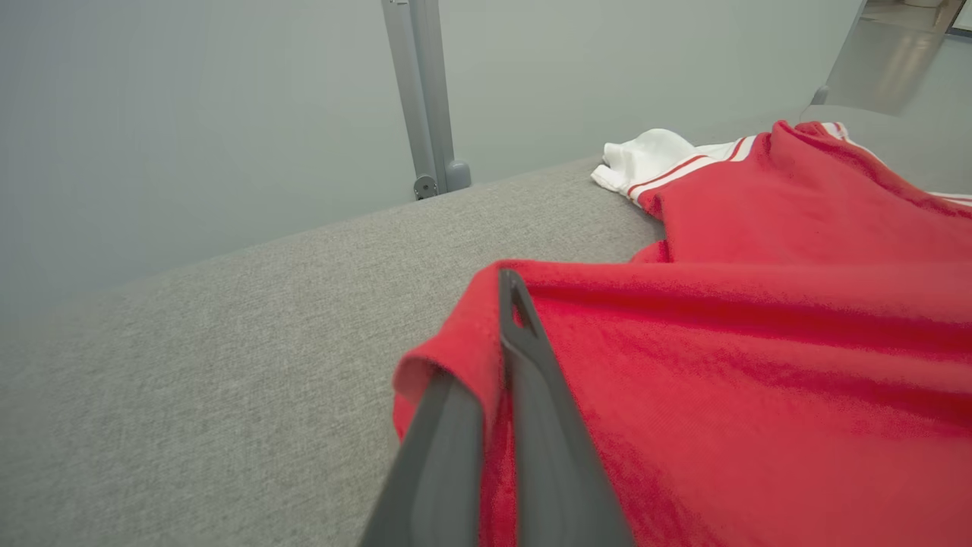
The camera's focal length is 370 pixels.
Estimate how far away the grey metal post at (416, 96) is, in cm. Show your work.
Actual size ≈ 7.0 cm
Edge pixels: (400, 99), (446, 91)
Size in the image = √((446 − 400)² + (99 − 91)²) = 47 px
Distance = focal length × actual size / size in the image = 370 × 7.0 / 47 = 55.1 cm
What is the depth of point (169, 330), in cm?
18.6
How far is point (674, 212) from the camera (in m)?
0.209
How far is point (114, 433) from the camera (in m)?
0.141
